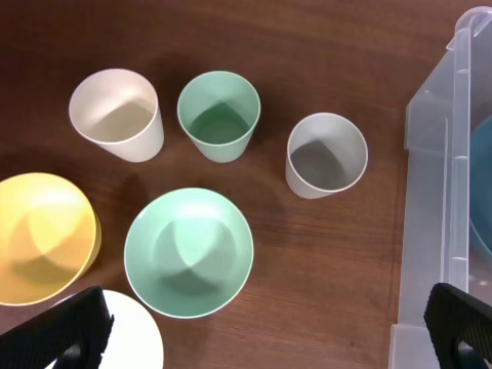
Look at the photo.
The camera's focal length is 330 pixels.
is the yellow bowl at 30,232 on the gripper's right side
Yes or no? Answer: No.
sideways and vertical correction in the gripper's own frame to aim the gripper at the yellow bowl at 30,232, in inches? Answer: Go 9.9 in to the left and 4.9 in down.
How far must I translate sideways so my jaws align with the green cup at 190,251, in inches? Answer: Something like 3.4 in to the left.
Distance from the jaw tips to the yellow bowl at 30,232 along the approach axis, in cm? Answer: I'd say 21.7 cm.
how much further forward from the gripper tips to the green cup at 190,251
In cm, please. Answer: Estimated 21.7 cm.
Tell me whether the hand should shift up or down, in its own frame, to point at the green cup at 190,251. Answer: In gripper coordinates, the vertical direction toward the green cup at 190,251 is down.
